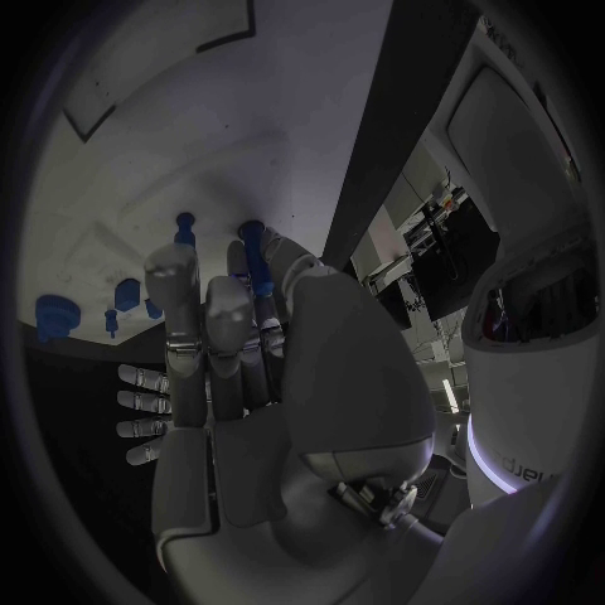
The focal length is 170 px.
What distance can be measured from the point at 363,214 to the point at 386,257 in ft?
4.30

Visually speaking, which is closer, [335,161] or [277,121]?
[277,121]

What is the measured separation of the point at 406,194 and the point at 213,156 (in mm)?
1071

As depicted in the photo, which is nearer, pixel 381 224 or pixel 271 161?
pixel 271 161

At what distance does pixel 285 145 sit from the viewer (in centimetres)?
8.0

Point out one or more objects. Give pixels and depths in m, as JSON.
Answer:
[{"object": "blue peg", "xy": [256, 251], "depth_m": 0.118}]

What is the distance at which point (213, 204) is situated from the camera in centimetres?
9.3

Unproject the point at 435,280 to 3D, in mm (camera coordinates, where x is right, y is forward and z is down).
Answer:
(846, 840, -105)

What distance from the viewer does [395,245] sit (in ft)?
4.40

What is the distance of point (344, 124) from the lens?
81 mm

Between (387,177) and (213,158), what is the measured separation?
0.512ft

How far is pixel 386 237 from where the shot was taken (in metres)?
1.32

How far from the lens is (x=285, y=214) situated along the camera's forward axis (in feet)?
0.43

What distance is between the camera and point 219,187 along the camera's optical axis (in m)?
0.08

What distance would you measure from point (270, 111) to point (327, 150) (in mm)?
47

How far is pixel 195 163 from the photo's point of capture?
66 mm

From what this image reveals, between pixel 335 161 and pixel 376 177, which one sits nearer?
pixel 335 161

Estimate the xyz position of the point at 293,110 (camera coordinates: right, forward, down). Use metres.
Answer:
(-0.002, 0.066, -0.079)
